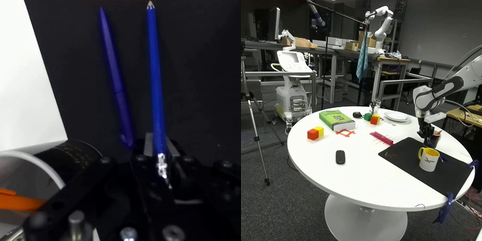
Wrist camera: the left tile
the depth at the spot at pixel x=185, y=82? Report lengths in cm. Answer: I'd say 21.8 cm.
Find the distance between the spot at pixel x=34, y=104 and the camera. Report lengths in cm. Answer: The camera is 24.3 cm from the spot at pixel x=34, y=104.
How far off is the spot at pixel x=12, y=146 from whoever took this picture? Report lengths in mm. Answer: 247 mm.
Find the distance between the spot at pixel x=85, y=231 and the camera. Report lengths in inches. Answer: The depth is 3.4 in.
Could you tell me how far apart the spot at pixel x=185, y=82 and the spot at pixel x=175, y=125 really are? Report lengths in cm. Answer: About 4.2 cm apart.
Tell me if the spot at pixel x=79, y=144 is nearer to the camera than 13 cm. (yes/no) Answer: no
